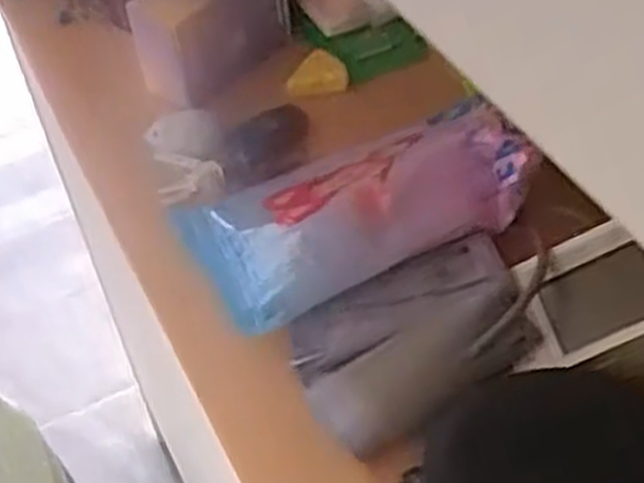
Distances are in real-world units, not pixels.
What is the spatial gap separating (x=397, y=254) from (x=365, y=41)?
274 millimetres

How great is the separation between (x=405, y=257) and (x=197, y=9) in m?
0.297

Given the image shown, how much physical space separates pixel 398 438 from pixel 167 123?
1.196ft

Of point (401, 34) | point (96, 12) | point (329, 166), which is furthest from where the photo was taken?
point (96, 12)

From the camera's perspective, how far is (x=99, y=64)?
98.4cm

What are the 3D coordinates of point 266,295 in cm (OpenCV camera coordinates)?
(-3.7, 3.6, 63.1)

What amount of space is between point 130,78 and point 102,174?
0.118m

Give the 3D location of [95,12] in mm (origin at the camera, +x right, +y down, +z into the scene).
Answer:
(-228, -230, 952)

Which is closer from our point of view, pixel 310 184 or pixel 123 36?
pixel 310 184

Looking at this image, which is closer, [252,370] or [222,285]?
[222,285]

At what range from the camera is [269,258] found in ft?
2.132

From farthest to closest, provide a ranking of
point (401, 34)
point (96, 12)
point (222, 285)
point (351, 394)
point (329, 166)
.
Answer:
1. point (96, 12)
2. point (401, 34)
3. point (329, 166)
4. point (222, 285)
5. point (351, 394)

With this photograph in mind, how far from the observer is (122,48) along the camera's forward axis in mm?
968

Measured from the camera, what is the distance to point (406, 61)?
0.844 metres

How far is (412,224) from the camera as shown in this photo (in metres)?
0.642

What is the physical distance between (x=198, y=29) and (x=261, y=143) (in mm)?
125

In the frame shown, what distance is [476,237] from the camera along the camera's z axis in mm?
646

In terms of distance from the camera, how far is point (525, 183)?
644 millimetres

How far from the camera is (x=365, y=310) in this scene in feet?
2.094

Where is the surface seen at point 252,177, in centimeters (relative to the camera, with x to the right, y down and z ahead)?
(-5.6, -5.1, 75.5)

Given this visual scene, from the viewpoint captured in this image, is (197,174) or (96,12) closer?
(197,174)

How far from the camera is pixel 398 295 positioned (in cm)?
63.9

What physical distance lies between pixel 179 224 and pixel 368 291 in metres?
0.184
